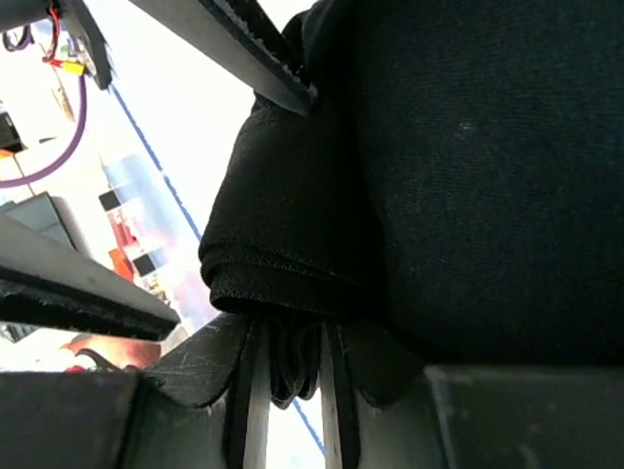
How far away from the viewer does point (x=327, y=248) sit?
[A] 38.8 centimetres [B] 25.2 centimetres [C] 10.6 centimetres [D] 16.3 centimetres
C
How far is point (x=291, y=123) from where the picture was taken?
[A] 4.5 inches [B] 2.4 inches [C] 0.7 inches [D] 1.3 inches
A
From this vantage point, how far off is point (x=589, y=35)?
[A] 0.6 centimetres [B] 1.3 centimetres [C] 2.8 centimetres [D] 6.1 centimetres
D
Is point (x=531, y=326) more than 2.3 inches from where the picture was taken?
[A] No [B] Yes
B
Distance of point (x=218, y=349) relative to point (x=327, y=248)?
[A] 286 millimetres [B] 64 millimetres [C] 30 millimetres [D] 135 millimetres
C
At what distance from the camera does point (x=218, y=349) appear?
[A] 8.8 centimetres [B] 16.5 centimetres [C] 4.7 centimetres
A
